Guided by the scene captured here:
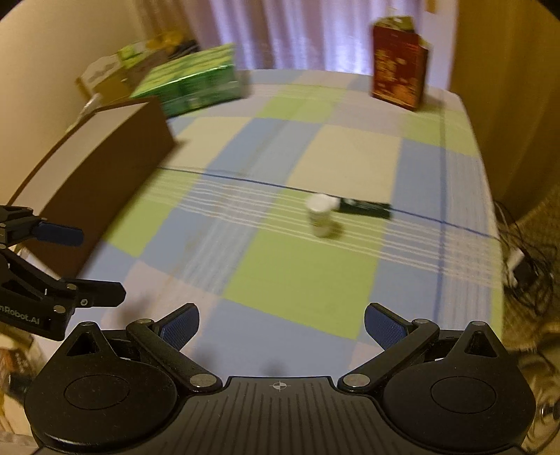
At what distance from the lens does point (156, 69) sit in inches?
22.61

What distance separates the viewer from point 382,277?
0.257 metres

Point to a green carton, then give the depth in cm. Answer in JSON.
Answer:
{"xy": [190, 82], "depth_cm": 48.5}

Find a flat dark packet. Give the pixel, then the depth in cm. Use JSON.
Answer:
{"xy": [366, 207], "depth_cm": 30.2}

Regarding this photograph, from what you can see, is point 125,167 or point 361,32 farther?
point 361,32

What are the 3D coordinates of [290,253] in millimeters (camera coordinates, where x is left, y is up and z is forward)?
(-15, -11, 289)

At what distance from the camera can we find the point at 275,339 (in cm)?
23.9

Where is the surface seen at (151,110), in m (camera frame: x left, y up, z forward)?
(0.221, 0.235, 0.382)

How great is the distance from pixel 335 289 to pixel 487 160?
0.670 metres

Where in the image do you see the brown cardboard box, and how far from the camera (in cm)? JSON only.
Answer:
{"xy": [102, 172], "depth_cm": 32.9}

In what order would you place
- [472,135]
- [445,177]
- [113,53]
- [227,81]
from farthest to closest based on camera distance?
[113,53], [227,81], [472,135], [445,177]

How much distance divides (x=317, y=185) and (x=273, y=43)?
1427 mm

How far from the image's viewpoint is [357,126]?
1.348 ft

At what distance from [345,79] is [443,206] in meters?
0.431

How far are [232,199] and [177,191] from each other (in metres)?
0.103

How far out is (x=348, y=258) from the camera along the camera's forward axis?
27.6 cm

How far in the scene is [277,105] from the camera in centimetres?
49.3

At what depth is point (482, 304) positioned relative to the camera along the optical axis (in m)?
0.216

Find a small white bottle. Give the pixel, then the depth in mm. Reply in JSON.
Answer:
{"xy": [320, 214], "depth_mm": 266}

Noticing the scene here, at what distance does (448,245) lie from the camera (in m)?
0.261

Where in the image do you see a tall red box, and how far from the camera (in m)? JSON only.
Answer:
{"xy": [398, 66], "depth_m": 0.364}
